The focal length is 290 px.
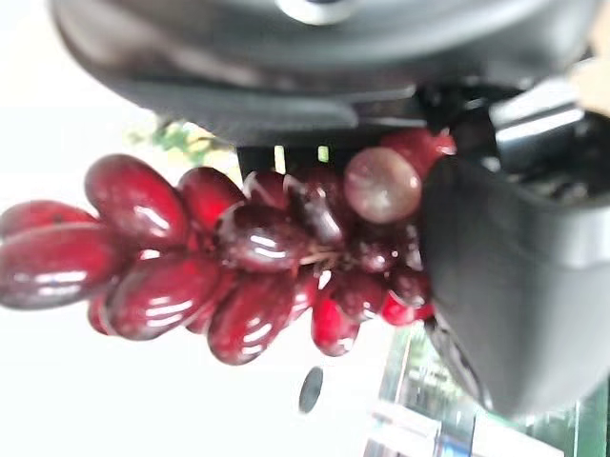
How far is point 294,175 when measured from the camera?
8.9 cm

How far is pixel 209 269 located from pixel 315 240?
0.103 feet

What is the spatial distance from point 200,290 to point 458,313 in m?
0.065

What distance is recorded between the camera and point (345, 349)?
10.1 centimetres

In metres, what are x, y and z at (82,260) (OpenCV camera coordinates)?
(-0.051, 0.005, 0.063)

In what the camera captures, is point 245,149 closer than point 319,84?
No

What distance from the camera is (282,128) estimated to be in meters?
0.068

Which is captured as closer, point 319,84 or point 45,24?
point 319,84

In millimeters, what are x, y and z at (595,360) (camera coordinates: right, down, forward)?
(60, 27, 63)

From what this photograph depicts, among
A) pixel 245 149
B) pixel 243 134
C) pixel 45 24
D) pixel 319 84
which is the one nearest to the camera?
pixel 319 84

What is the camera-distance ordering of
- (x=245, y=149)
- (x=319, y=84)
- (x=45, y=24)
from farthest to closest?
(x=45, y=24)
(x=245, y=149)
(x=319, y=84)

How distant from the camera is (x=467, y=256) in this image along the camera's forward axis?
0.208 feet

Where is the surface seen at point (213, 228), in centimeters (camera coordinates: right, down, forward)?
(-3.0, -0.3, 8.3)

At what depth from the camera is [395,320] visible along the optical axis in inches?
3.86

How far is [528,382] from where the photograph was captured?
64mm

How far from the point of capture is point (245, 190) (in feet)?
0.312

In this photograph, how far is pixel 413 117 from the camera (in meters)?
0.062

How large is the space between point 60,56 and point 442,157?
67.8cm

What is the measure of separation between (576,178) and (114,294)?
3.79 inches

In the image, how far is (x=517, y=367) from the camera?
0.208 ft

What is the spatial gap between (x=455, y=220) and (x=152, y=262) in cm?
7.3

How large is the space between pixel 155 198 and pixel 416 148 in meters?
0.068
